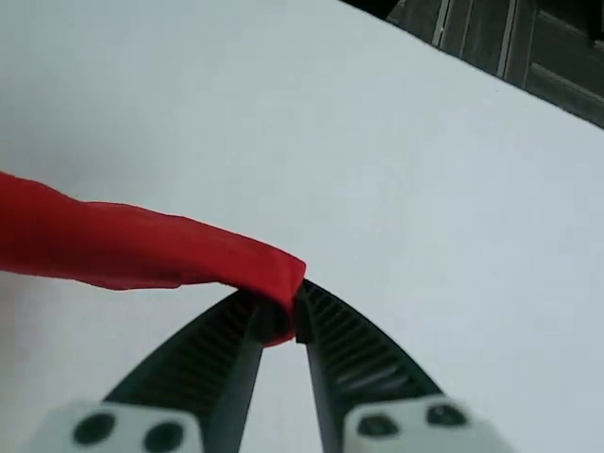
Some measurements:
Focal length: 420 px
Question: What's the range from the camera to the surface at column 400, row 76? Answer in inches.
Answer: Close to 14.0 in.

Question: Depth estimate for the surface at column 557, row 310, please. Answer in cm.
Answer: 34.1 cm from the camera.

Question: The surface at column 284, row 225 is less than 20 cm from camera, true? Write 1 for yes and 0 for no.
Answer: 0

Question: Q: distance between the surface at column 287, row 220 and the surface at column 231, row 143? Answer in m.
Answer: My estimate is 0.068 m.

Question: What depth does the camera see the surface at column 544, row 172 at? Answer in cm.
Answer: 37.0 cm, roughly.

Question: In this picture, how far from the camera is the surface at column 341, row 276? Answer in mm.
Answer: Maybe 302 mm.

